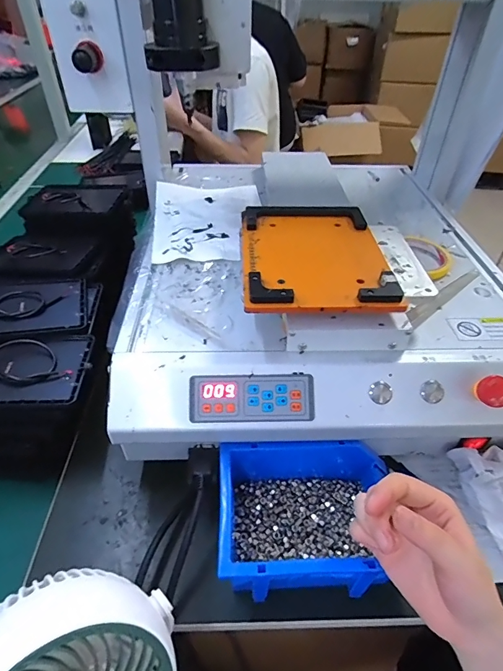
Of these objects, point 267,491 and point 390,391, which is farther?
point 267,491

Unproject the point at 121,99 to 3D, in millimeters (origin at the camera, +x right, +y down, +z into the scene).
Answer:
(-192, -348, 578)

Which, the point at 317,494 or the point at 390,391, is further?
the point at 317,494

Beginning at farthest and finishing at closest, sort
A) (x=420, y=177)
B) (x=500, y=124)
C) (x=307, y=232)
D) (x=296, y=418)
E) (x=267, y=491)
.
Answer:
(x=420, y=177) → (x=500, y=124) → (x=307, y=232) → (x=267, y=491) → (x=296, y=418)

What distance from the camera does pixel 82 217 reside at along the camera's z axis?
0.685m

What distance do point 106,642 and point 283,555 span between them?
0.584 feet

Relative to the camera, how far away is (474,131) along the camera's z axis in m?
0.606

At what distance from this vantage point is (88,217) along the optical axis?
68.2 cm

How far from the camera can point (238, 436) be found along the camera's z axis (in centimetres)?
37.8

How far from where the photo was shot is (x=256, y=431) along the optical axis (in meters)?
0.373

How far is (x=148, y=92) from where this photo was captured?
22.77 inches

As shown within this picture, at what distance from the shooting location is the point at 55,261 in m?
0.606

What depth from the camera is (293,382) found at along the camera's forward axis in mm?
369

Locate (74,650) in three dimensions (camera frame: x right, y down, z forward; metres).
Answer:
(-0.105, 0.187, 0.233)

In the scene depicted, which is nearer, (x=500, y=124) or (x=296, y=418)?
(x=296, y=418)

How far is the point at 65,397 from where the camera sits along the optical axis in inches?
16.70

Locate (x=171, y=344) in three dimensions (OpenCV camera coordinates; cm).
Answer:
(-8.0, 0.9, 39.1)

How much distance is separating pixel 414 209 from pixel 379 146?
2.200 meters

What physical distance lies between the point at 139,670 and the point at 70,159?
1497 mm

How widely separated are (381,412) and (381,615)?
18.1 cm

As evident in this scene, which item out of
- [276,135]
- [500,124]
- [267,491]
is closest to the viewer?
[267,491]

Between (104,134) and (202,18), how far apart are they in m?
1.154

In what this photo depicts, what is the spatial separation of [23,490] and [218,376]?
0.295 meters
